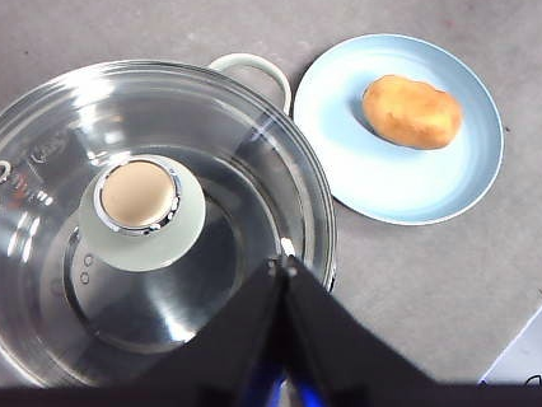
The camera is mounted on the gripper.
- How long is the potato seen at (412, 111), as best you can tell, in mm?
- 90 mm.
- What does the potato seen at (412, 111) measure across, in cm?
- 6.0 cm.
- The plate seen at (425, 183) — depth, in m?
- 0.539 m.
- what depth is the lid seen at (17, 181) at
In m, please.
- 0.380 m.
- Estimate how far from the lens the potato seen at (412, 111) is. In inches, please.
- 20.1 in.
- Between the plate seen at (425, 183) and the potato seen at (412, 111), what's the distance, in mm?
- 74 mm.
